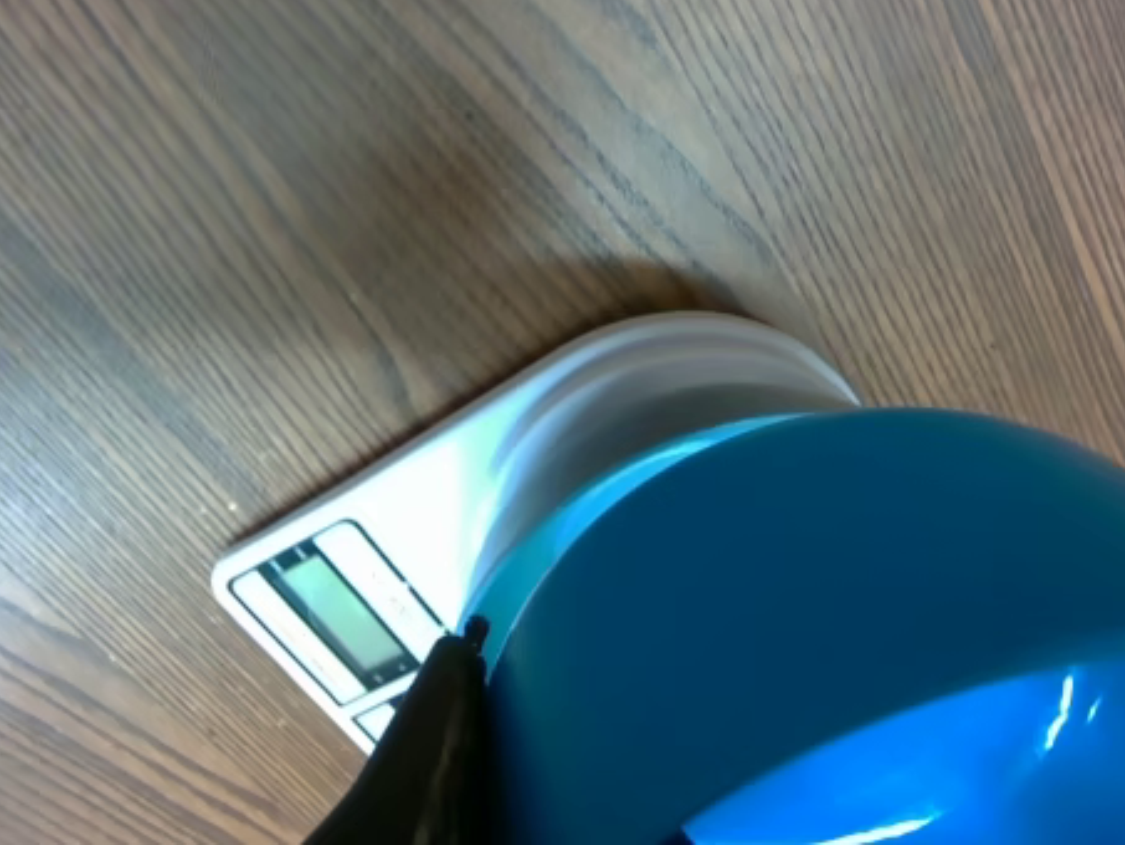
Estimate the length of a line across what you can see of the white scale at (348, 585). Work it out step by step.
Real size ~ 20.5 cm
Opposite edges: (281, 664), (758, 323)
Apparent size = sqrt((758 - 281)**2 + (664 - 323)**2) = 586 px
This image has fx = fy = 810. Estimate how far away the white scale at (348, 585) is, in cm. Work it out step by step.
Depth = focal length * real size / apparent size = 810 * 20.5 / 586 = 28.3 cm
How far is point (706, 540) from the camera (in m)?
0.076
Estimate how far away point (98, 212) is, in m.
0.243
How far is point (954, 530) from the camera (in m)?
0.067
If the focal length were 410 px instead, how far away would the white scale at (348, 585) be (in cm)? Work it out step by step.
Depth = focal length * real size / apparent size = 410 * 20.5 / 586 = 14.3 cm
